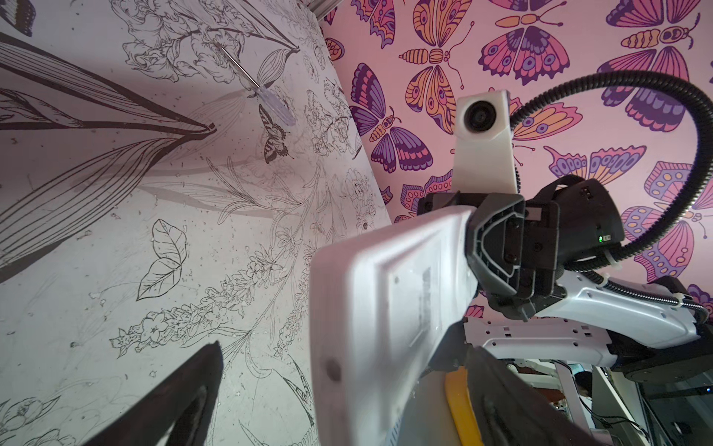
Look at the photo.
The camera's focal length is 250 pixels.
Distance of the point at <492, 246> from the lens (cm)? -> Looks like 16.8 centimetres.
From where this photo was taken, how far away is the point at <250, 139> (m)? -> Close to 0.347 metres.
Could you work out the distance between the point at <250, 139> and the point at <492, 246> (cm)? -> The distance is about 31.3 centimetres.
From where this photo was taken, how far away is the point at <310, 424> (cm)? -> Estimated at 30.8 centimetres.
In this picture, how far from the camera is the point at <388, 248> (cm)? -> Close to 6.9 centimetres.
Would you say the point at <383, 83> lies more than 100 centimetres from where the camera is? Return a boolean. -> False
